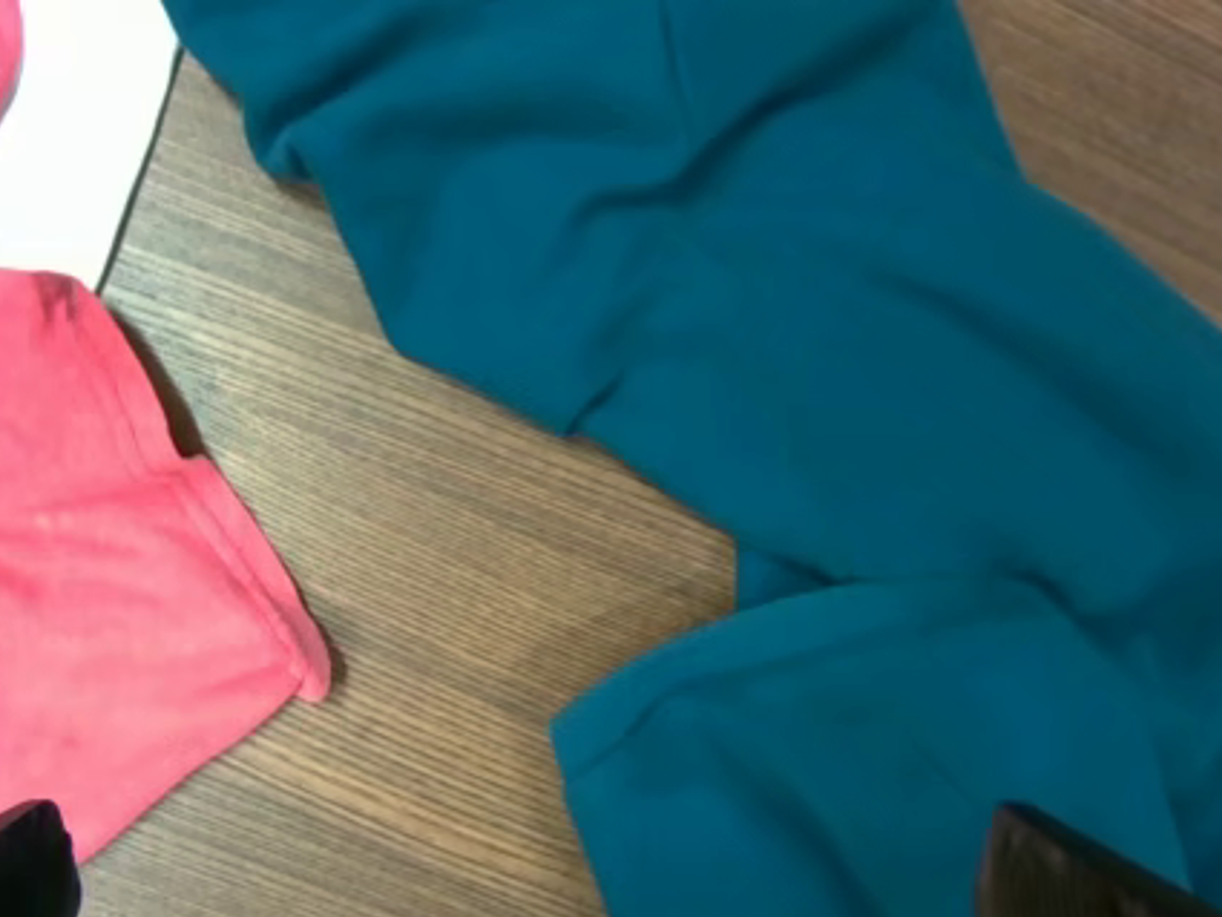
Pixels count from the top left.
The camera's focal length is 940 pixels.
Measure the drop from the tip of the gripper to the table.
The fingertips are 189 mm off the table.

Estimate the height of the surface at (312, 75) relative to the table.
Relative to the table, the height of the surface at (312, 75) is 20 mm.

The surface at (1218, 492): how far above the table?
Relative to the table, the height of the surface at (1218, 492) is 20 mm.

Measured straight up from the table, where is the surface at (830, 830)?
The surface at (830, 830) is 20 mm above the table.

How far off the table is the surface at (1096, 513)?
Relative to the table, the height of the surface at (1096, 513) is 16 mm.

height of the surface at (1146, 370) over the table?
Measured up from the table, the surface at (1146, 370) is at 21 mm.

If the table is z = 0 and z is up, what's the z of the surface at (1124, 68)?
Measured up from the table, the surface at (1124, 68) is at 0 mm.

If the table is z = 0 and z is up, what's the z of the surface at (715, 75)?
Measured up from the table, the surface at (715, 75) is at 21 mm.

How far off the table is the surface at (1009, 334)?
Measured up from the table, the surface at (1009, 334) is at 15 mm.

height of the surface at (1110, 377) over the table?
Measured up from the table, the surface at (1110, 377) is at 20 mm.

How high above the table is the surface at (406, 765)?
The surface at (406, 765) is 0 mm above the table.

